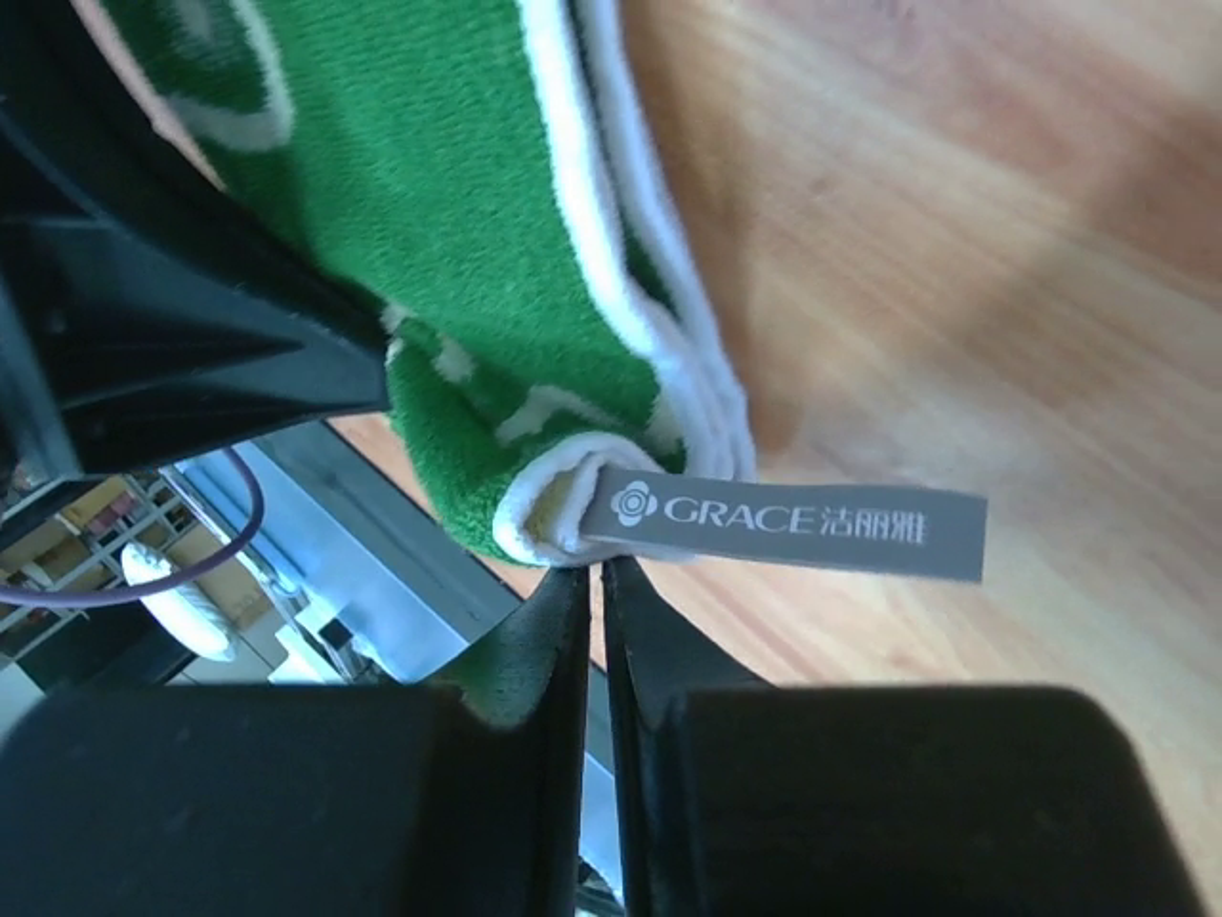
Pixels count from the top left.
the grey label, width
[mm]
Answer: 11 millimetres wide.
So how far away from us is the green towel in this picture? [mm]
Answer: 118 millimetres.
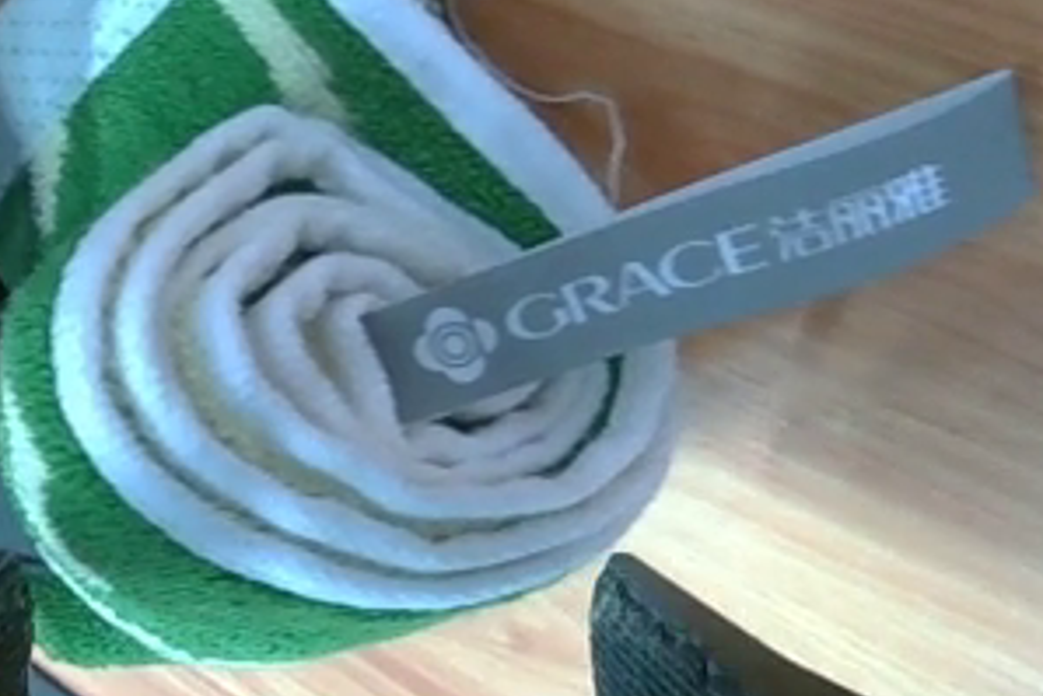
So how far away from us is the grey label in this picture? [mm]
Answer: 117 millimetres.
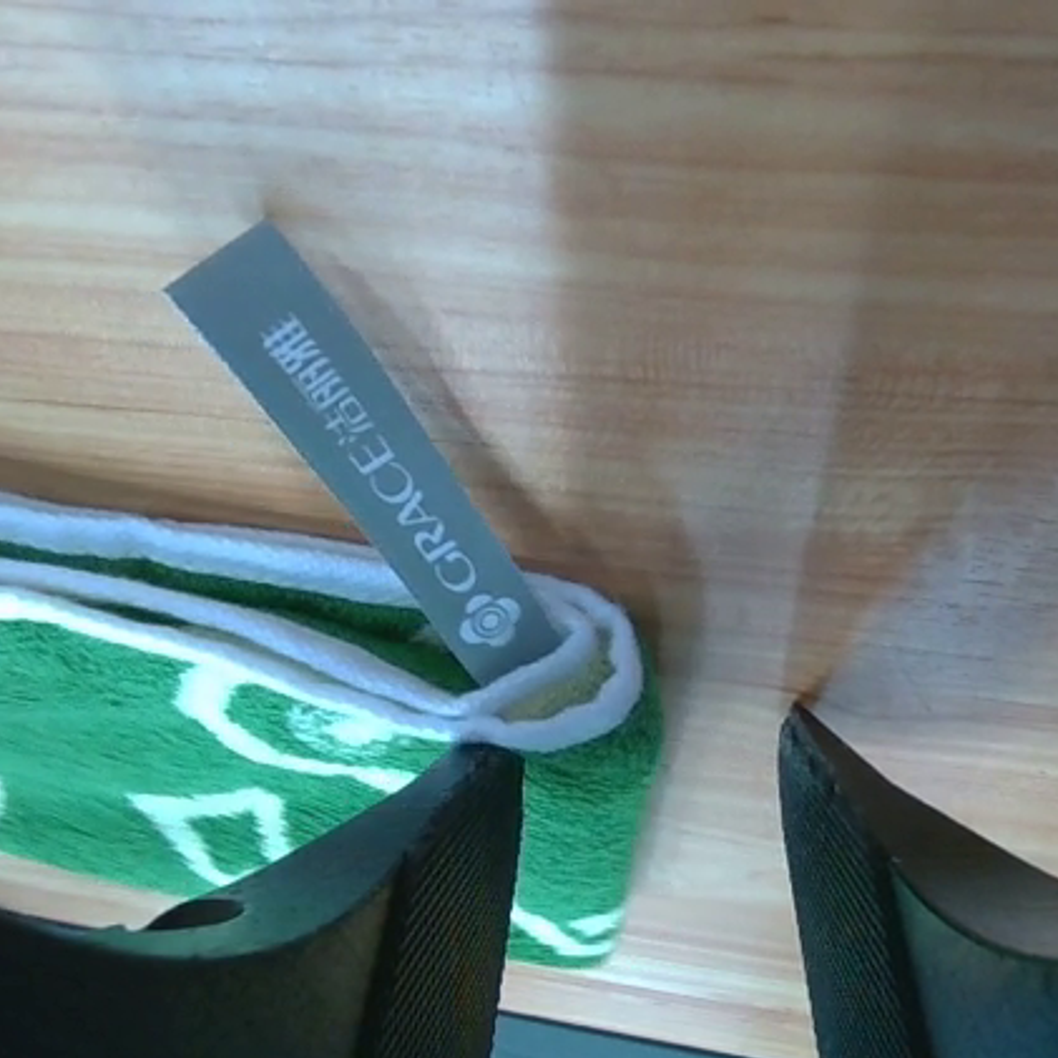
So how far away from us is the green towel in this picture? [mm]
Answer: 149 millimetres.
